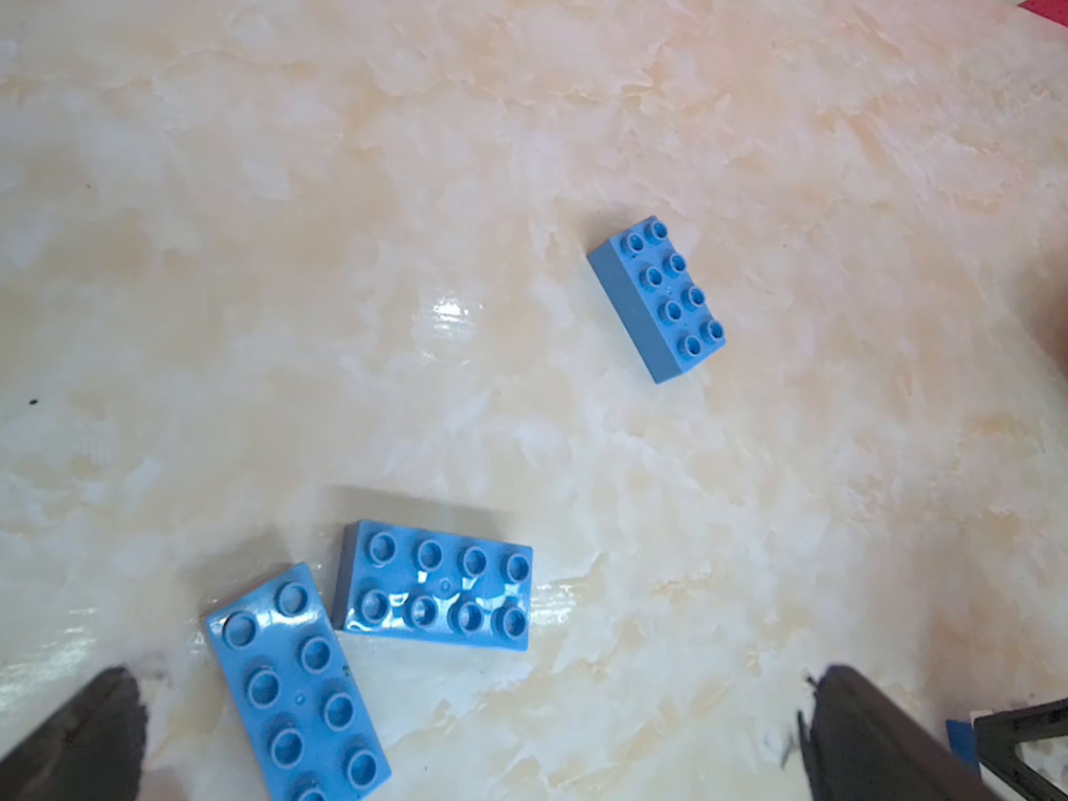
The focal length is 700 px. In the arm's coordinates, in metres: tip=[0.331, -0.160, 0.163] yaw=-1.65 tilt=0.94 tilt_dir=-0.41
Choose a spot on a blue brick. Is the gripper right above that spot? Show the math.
Blue brick: at (317, 748)
Going straight down, the gripper lands at: (299, 655)
Offset right in the picture: about 0.008 m
Offset up in the picture: about -0.023 m
Picture right, in the arm's axes = (cos(yaw), sin(yaw)) = (cos(-1.65), sin(-1.65)) = (-0.079, -0.997)
Picture up, in the arm's axes = (-sin(yaw), cos(yaw)) = (0.997, -0.079)
Move = offset right * picture right + offset up * picture up = 0.008 * (-0.079, -0.997) + (-0.023) * (0.997, -0.079) = (-0.024, -0.006) m
Target = tip + move = (0.331, -0.160) + (-0.024, -0.006) = (0.307, -0.166) m
Distance to move = sqrt((-0.024)^2 + (-0.006)^2) = 0.025 m
Lined up (within 0.02 m)? 0.025 >= 0.02, so no
